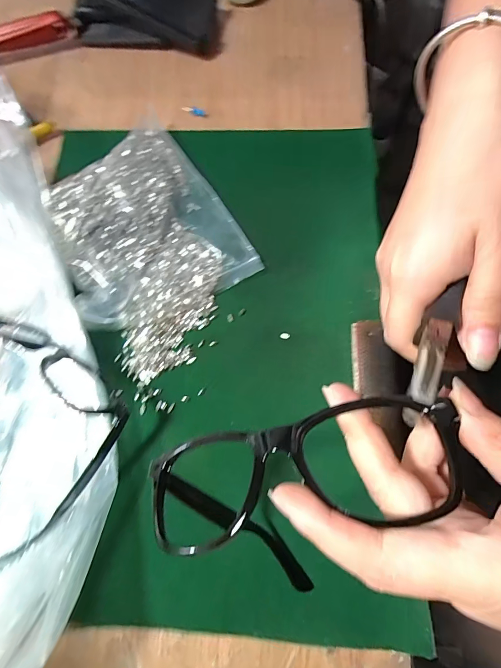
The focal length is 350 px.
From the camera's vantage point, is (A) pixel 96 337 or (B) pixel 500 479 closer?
(B) pixel 500 479

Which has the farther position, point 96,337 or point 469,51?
point 96,337

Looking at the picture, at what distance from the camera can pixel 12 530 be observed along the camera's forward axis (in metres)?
0.251

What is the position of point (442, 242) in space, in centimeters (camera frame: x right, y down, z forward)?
(8.2, -3.9, 15.2)

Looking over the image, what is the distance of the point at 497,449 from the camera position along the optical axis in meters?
0.133

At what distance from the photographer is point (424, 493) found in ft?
0.432

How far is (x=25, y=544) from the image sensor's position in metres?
0.248

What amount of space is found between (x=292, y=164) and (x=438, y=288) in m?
0.241

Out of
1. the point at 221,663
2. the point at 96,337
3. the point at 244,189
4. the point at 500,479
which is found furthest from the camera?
the point at 244,189

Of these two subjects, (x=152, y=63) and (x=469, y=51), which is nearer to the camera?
(x=469, y=51)

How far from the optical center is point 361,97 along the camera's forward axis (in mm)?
357

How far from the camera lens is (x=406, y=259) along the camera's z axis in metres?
0.161

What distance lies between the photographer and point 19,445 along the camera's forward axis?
268 mm

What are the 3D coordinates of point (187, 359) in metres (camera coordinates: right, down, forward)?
(-0.051, 0.021, 0.291)

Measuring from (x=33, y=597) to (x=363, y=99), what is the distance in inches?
19.35

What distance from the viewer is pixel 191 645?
0.783ft

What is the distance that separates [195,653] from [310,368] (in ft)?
0.687

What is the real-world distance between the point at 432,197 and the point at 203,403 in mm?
206

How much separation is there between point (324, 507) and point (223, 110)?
1.266 ft

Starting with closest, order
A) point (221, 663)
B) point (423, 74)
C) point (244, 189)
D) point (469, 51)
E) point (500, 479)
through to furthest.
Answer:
point (500, 479) → point (469, 51) → point (423, 74) → point (221, 663) → point (244, 189)

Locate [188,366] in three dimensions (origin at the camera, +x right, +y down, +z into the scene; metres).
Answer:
(-0.051, 0.026, 0.289)

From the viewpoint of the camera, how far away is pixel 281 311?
300mm

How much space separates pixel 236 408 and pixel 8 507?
0.584 feet
